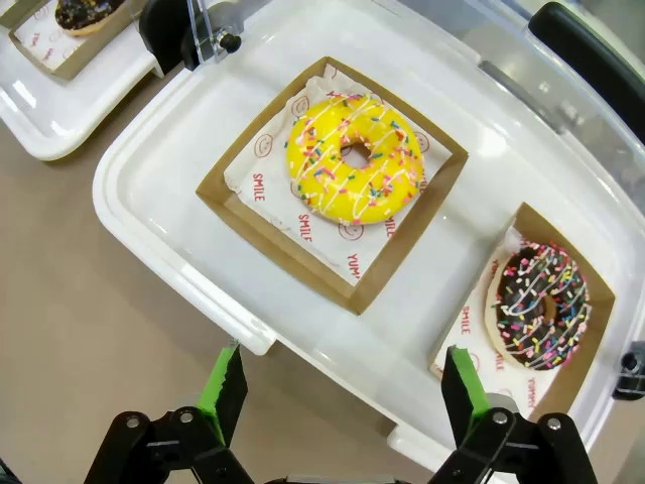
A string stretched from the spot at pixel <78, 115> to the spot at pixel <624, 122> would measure 344 millimetres.
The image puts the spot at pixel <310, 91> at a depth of 249 millimetres.
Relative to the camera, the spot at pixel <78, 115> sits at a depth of 240 millimetres.
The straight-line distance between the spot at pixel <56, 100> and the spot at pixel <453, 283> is 368 millimetres.
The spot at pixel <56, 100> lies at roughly 244 millimetres from the camera.
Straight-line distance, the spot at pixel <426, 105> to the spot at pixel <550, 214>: 145 millimetres.
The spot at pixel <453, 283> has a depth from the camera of 256 millimetres.
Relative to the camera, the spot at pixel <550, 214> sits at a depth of 279 millimetres.
